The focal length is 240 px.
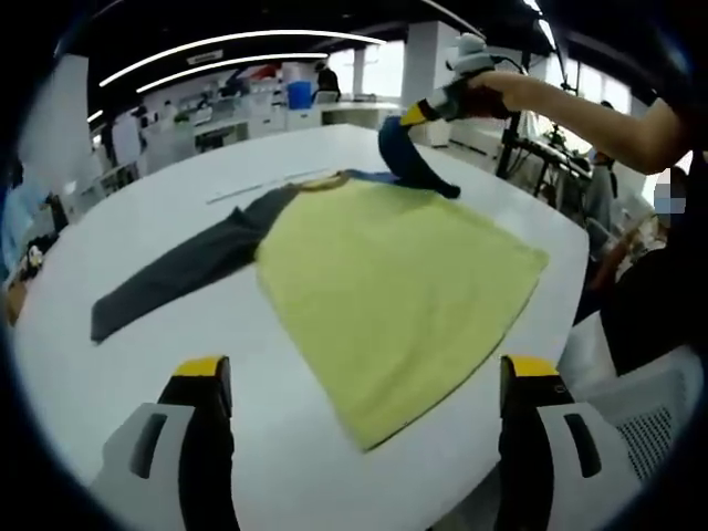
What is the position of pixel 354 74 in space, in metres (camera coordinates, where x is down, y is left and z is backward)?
(-4.745, 0.236, -4.632)

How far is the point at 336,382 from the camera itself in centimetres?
16.9

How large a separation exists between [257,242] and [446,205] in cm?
31.8

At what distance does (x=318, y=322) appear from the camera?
21.2 cm

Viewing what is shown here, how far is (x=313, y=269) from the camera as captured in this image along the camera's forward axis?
0.264m

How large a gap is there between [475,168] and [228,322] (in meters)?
0.733

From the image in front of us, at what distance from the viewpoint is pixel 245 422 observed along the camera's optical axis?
0.435 ft

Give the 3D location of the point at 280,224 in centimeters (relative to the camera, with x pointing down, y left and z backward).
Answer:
(-5.4, 12.3, -32.9)

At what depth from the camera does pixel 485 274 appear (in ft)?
0.895

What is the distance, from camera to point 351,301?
0.233 meters

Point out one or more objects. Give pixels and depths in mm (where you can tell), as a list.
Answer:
- thin pale strip (266,186): 447 mm
- blue sleeve (412,160): 383 mm
- yellow shirt (387,278): 261 mm
- white table (144,365)

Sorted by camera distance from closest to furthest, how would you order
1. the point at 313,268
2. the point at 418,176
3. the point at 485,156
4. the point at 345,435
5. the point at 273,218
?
the point at 345,435 < the point at 313,268 < the point at 273,218 < the point at 418,176 < the point at 485,156

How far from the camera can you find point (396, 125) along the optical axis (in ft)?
1.111

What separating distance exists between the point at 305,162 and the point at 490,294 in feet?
1.732

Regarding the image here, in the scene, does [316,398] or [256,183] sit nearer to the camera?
[316,398]

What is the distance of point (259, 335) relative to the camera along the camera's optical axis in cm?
19.5

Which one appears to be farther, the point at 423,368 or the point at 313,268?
the point at 313,268

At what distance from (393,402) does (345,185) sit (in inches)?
15.22
